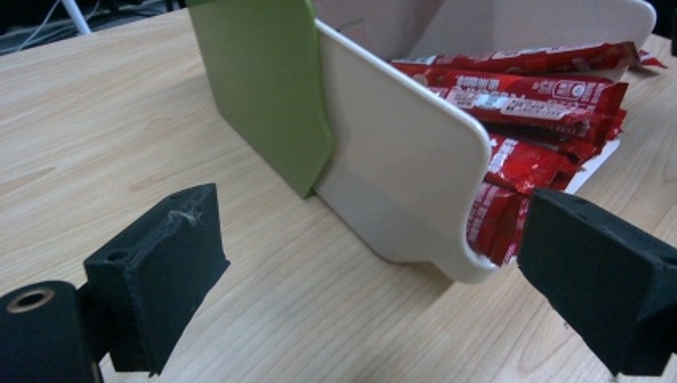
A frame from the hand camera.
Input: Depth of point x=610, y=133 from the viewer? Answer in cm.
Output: 15.8 centimeters.
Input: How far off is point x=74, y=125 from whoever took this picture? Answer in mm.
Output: 268 millimeters.
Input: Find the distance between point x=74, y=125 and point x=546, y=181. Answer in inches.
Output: 12.6 inches.
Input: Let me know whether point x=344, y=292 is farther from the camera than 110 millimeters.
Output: Yep.
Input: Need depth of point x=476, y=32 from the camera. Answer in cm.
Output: 21.9 centimeters.
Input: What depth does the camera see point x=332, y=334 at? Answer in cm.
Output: 17.0 centimeters.
